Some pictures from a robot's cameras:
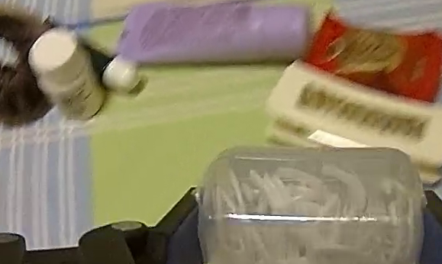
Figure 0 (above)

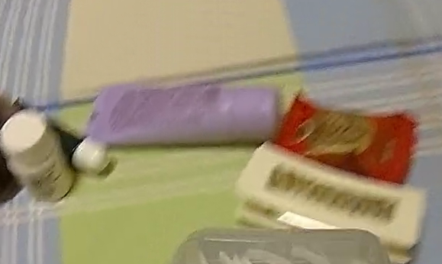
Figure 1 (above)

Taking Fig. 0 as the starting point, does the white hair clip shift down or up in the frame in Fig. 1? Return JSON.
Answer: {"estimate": "down"}
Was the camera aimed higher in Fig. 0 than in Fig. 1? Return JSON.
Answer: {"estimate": "no"}
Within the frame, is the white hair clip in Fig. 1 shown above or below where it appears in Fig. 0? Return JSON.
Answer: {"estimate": "below"}
